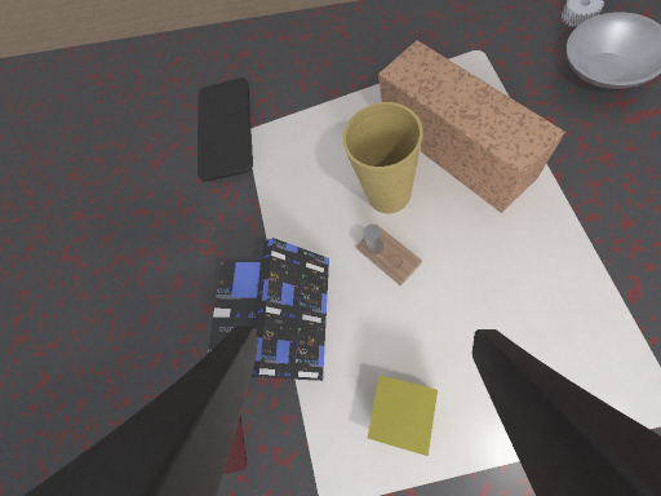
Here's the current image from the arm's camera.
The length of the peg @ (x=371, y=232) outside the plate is 0.043 m.
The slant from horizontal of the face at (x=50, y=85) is 0°.
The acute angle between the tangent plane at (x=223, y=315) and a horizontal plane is 0°.
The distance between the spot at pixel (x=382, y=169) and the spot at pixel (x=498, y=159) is 0.109 m.
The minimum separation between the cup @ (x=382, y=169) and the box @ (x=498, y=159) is 0.032 m.
